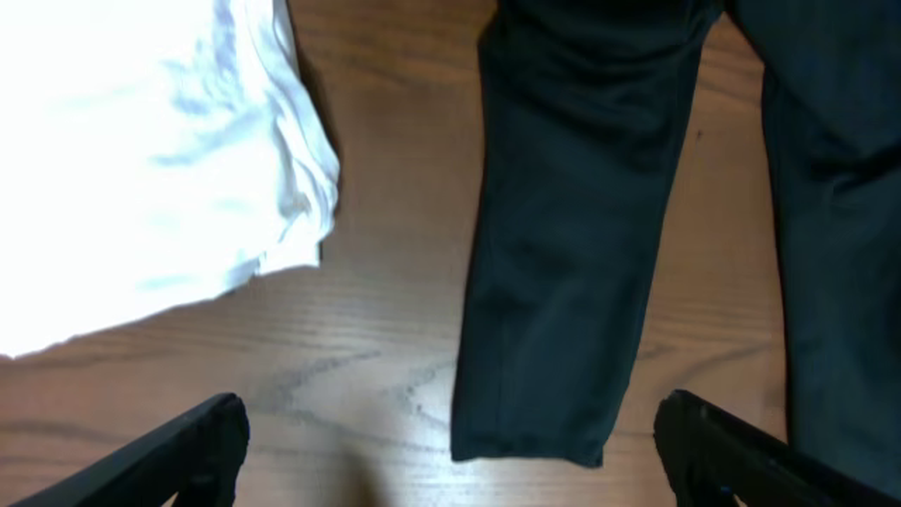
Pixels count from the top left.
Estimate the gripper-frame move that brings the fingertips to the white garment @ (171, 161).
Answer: 5.6 in to the left; 0.5 in up; 6.1 in forward
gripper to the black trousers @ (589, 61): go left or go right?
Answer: right
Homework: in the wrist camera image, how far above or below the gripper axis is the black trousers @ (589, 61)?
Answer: 2.1 in up
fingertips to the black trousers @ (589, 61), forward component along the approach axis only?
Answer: 10.4 in
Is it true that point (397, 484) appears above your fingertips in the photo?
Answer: no
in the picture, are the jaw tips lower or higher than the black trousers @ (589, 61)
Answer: lower
